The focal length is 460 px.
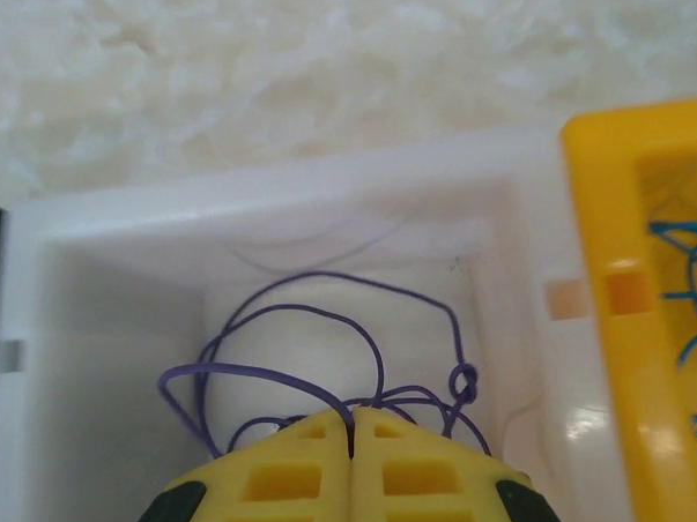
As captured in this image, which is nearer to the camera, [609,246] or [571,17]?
[609,246]

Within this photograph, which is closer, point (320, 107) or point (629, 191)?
point (629, 191)

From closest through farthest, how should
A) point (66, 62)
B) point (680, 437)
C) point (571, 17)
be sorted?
point (680, 437)
point (571, 17)
point (66, 62)

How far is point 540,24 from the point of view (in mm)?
175

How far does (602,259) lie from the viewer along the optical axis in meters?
0.080

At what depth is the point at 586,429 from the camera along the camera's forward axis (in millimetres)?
76

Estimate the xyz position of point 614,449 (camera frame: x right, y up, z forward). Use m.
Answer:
(0.043, -0.031, 0.073)

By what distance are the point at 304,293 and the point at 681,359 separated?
4.76 inches

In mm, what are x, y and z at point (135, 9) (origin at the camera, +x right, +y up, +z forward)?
(-99, 117, 208)

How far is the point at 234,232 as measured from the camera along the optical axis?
0.339ft

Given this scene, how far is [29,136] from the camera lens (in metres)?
0.203

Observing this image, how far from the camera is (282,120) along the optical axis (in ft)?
0.605

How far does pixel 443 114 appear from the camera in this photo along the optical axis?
6.86 inches

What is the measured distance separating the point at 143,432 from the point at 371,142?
125mm

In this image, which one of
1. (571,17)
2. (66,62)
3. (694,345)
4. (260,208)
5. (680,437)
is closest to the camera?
(680,437)

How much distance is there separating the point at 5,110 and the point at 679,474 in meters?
0.273

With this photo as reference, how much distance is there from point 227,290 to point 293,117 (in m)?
0.075

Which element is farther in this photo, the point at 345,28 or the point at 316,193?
the point at 345,28

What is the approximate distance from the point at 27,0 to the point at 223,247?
207 millimetres

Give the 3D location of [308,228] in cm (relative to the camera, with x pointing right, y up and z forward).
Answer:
(-0.9, 0.8, 10.6)

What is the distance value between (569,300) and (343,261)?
0.080 meters

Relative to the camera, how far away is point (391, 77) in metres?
0.181

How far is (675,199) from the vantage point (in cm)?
10.7
